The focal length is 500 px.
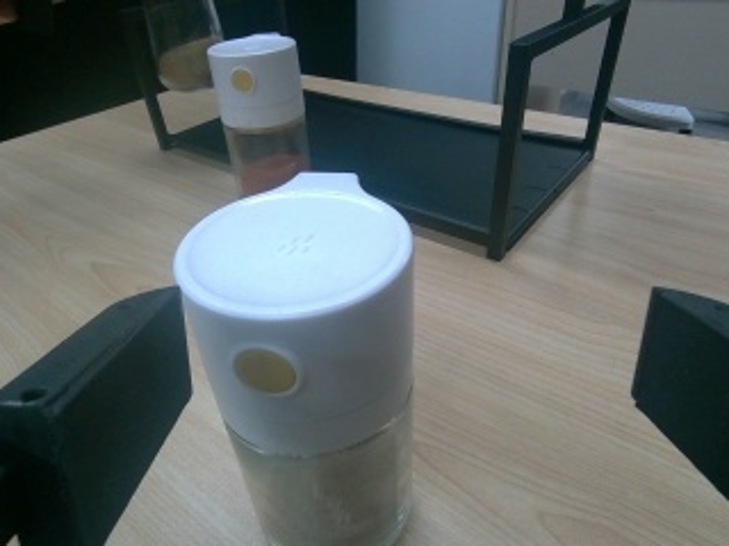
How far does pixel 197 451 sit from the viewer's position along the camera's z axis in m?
0.238

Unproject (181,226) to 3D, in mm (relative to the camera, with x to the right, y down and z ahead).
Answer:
(-154, -39, 418)

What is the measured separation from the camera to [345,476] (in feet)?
0.474

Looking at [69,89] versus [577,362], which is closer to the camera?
[577,362]

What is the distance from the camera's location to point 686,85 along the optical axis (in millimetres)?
1432

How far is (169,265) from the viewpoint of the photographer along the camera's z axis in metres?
0.372

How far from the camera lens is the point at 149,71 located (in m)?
0.531

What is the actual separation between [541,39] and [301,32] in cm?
152.1

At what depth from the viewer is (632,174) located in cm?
46.1

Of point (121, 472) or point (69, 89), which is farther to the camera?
point (69, 89)

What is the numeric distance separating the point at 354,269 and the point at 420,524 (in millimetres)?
137

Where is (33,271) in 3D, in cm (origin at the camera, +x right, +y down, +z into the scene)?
(-25.1, -0.1, 37.4)

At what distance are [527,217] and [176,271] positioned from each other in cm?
31.6

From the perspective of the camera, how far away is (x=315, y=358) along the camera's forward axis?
4.44 inches

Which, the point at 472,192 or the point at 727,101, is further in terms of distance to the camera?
the point at 727,101

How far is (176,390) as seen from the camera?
8.8 cm

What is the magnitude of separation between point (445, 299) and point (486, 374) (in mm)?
68
